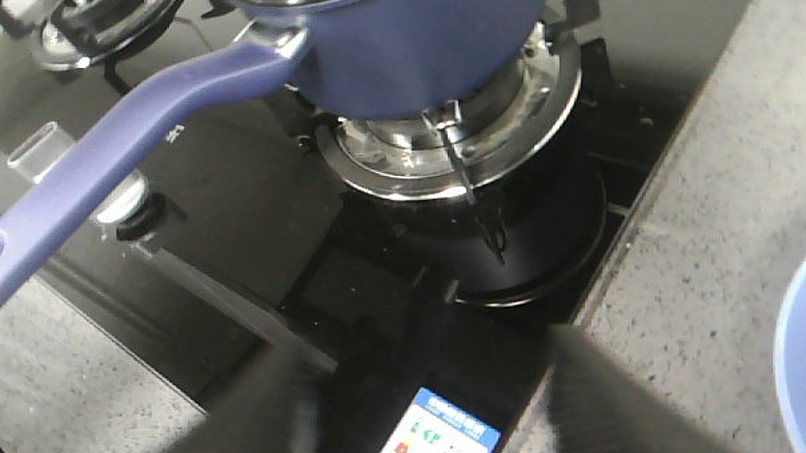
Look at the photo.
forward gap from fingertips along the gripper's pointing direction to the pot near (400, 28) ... 0.195 meters.
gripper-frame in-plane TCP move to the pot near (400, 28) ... Left by 0.011 meters, then up by 0.041 meters.
